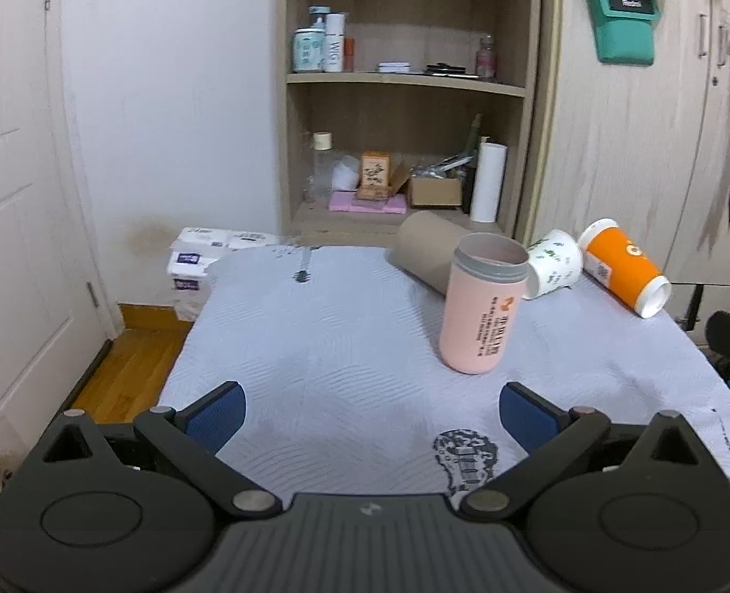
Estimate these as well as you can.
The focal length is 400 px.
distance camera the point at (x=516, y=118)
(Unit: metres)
It's roughly 0.698m from the lens.
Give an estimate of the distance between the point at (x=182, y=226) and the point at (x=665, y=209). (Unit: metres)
Around 1.367m, point to point.
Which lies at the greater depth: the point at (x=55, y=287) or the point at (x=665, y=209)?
The farther one is the point at (x=55, y=287).
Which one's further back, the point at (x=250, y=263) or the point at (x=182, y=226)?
The point at (x=182, y=226) is further away.
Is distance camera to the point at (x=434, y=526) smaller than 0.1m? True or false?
true
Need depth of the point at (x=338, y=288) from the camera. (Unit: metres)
I'd estimate 0.449m.
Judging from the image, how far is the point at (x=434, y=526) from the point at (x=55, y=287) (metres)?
1.428m
